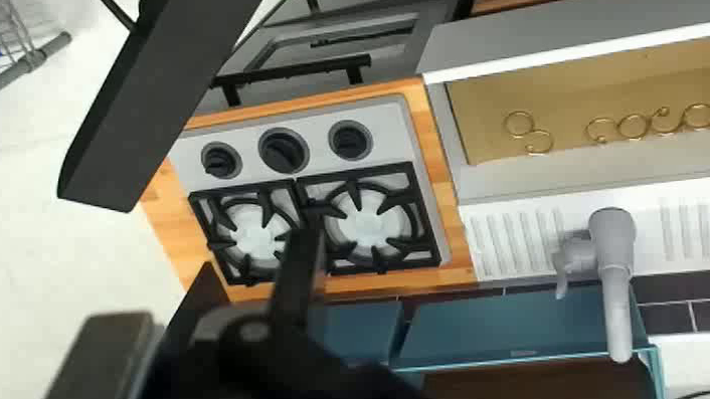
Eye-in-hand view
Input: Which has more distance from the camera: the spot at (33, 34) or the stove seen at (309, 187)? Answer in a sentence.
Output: In terms of distance to the camera, between the stove seen at (309, 187) and the spot at (33, 34) the larger belongs to the spot at (33, 34).
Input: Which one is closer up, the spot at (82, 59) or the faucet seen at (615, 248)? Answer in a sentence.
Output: Of the two, the spot at (82, 59) and the faucet seen at (615, 248), the one nearest the camera is the faucet seen at (615, 248).
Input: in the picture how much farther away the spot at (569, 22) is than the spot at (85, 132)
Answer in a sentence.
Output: Seen from the camera, the spot at (569, 22) lies further off than the spot at (85, 132) by about 45.6 cm.
